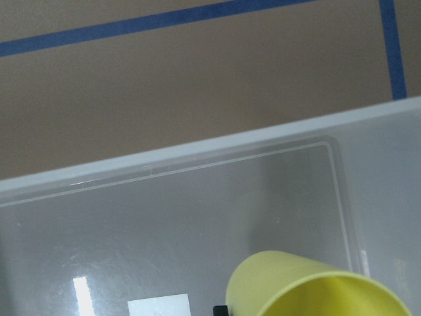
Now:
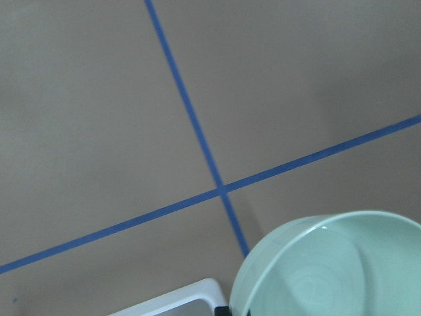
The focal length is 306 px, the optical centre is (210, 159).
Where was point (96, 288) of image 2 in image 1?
[62, 156]
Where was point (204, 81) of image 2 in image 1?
out of view
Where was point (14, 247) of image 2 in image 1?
out of view
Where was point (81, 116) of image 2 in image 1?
out of view
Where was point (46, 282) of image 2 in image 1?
out of view
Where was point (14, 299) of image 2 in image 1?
out of view
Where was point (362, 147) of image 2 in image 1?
out of view
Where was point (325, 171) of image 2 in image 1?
out of view
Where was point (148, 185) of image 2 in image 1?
out of view
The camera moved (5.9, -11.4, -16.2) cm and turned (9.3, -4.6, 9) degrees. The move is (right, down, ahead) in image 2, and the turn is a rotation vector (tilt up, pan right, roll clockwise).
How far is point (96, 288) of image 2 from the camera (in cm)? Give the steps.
In image 1: (62, 156)
Lens distortion: small
With the camera's turn undone = (62, 156) rotated by (-9.3, 4.6, -9) degrees = (94, 226)
Parallax in y = 226 − 288 = -62 px
Pixels from centre = 226 − 159 = 67 px
Depth = (focal length × move down − pixels from centre × move ahead) ÷ parallax = (306 × (-11.4) − 67 × (-16.2)) ÷ (-62) = (-3488.4 − (-1085.4)) ÷ (-62) = -2403 ÷ (-62) = 38.8 cm
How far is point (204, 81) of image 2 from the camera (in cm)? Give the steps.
In image 1: out of view, so can't triangulate
Depth ≈ 40.0 cm
